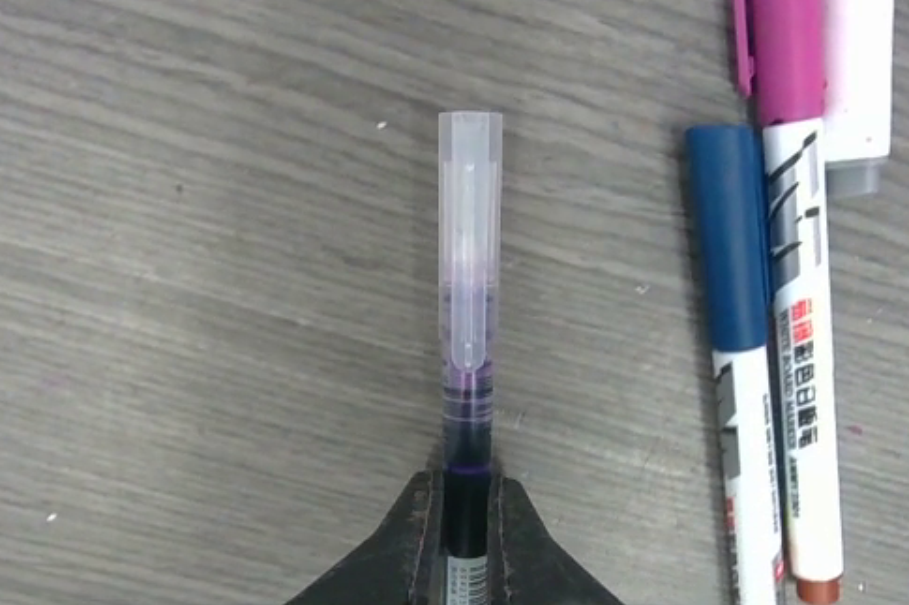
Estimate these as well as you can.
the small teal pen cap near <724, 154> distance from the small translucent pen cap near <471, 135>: 4.5 cm.
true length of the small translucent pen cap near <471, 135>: 4.3 cm.
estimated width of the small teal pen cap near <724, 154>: 1.2 cm.
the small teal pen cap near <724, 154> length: 4.0 cm.
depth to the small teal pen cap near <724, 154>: 12.8 cm.
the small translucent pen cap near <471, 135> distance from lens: 11.9 cm.
